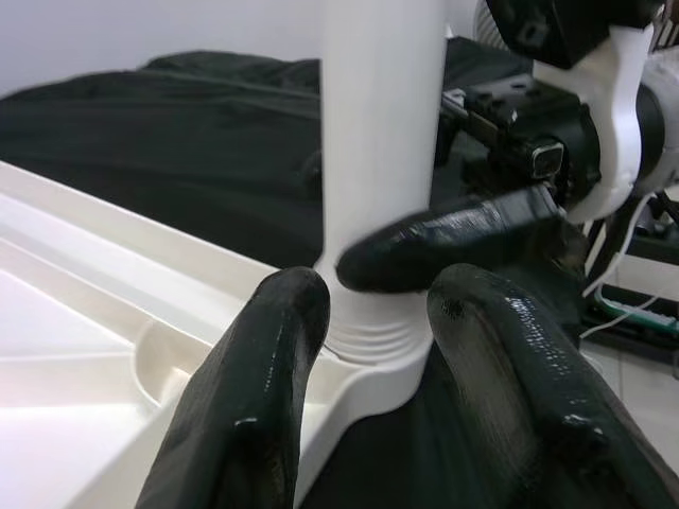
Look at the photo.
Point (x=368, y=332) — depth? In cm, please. 16.4 cm
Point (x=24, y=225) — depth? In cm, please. 25.4 cm
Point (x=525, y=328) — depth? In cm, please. 6.6 cm
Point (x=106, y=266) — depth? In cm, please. 22.7 cm
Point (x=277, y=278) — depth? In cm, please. 9.0 cm
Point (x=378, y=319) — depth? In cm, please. 16.1 cm
